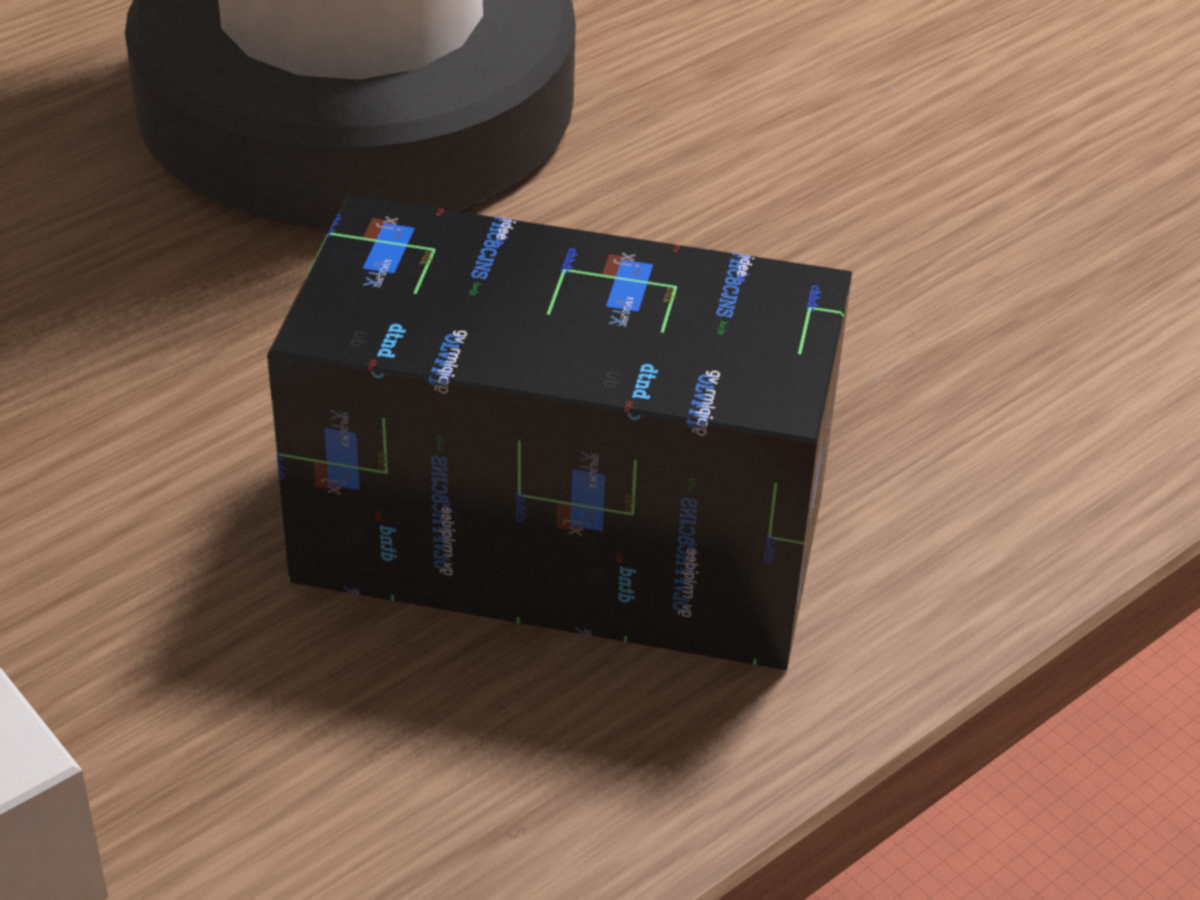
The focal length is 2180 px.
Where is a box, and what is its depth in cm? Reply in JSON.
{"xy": [558, 427], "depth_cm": 46.7}
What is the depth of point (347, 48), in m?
0.609
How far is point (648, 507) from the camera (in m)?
0.477
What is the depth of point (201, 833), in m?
0.465
